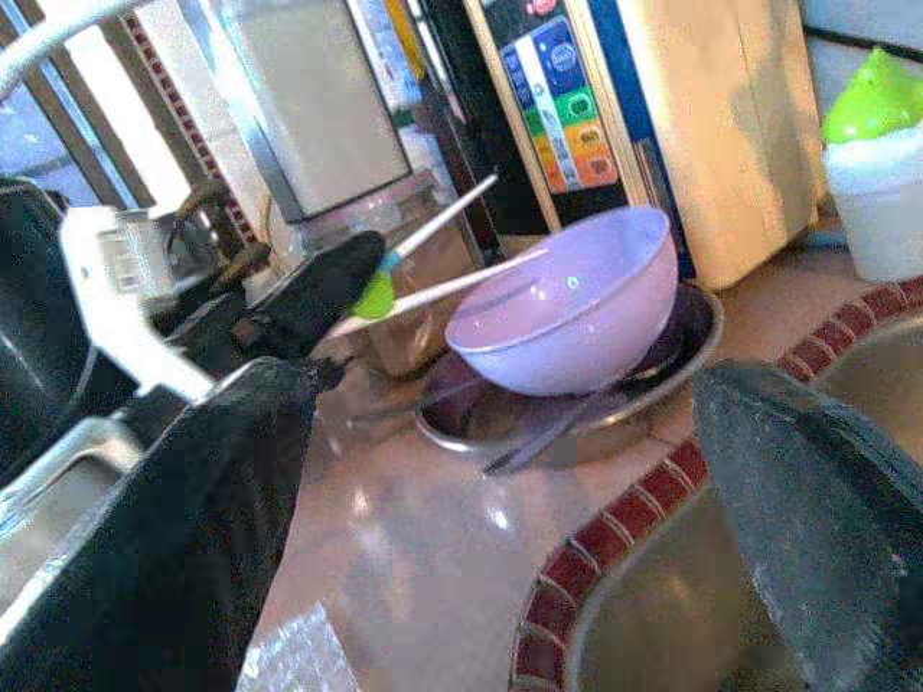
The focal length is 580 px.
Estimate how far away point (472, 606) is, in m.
0.232
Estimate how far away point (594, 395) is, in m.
0.298
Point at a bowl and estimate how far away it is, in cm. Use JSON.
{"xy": [558, 325], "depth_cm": 27.8}
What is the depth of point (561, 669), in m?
0.200
